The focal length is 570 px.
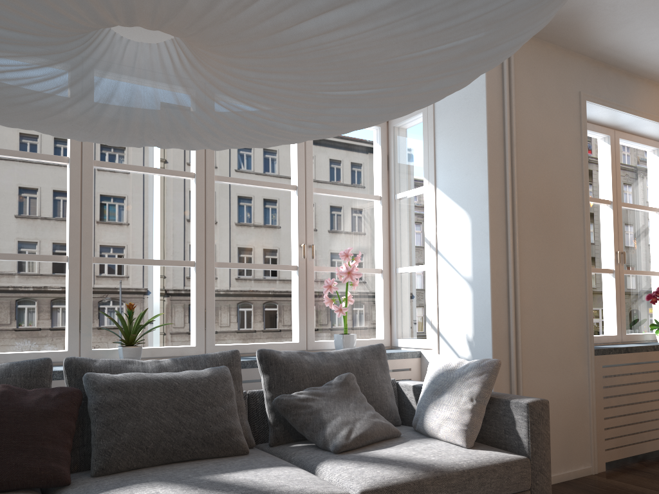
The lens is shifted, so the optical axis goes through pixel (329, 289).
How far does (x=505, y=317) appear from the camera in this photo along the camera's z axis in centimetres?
336

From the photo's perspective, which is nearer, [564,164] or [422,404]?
[422,404]

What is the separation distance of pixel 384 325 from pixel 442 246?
2.46 feet

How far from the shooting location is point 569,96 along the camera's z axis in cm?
378

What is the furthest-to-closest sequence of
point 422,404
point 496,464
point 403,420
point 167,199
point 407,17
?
point 167,199 → point 403,420 → point 422,404 → point 496,464 → point 407,17

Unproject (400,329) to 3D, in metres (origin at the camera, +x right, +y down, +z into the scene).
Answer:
(2.14, 1.18, 17.14)

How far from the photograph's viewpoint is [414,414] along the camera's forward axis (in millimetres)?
3276

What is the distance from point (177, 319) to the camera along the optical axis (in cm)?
5216

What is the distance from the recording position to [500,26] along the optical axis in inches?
35.1

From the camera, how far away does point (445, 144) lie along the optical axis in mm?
3658

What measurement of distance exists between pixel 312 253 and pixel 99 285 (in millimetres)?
54170

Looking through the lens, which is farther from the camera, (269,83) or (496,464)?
(496,464)

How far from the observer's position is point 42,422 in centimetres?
218

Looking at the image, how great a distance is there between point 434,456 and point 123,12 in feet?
7.18

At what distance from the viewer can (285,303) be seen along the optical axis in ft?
174

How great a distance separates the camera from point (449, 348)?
3595 millimetres

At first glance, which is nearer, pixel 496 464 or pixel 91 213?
pixel 496 464

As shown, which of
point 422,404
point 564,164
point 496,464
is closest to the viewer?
point 496,464

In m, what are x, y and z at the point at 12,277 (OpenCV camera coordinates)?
(-28.82, -1.11, 51.75)

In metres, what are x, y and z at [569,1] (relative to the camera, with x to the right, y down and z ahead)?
(1.34, -1.61, 3.17)

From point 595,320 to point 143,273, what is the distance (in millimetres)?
40289

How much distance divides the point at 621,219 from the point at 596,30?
1525 mm

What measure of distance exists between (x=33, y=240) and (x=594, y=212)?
4950 centimetres
